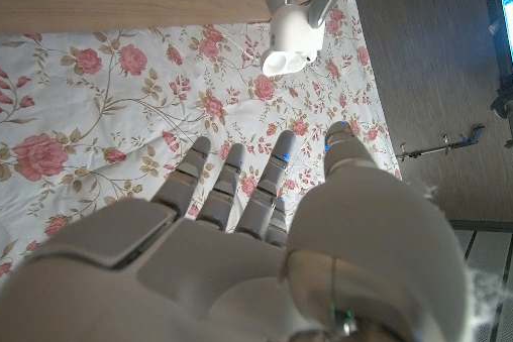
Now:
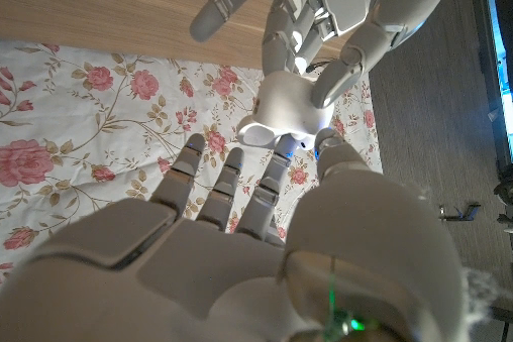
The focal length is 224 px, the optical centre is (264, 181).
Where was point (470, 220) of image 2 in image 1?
[474, 143]
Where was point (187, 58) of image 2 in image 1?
[168, 23]
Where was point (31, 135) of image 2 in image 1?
[40, 129]
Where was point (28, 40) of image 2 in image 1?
[11, 33]
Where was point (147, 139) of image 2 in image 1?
[148, 115]
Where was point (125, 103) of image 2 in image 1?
[119, 82]
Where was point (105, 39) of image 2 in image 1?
[84, 18]
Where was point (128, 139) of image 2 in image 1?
[130, 118]
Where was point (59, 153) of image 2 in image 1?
[69, 143]
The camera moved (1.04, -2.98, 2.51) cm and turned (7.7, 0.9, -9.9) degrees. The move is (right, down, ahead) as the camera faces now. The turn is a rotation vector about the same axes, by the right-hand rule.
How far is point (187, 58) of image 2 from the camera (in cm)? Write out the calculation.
Match in image 1: (168, 23)
Lens distortion: small, but non-square pixels can throw off triangulation
Estimated depth ≈ 59.5 cm
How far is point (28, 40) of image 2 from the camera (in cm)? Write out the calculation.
Match in image 1: (11, 33)
Lens distortion: small, but non-square pixels can throw off triangulation
Estimated depth ≈ 42.2 cm
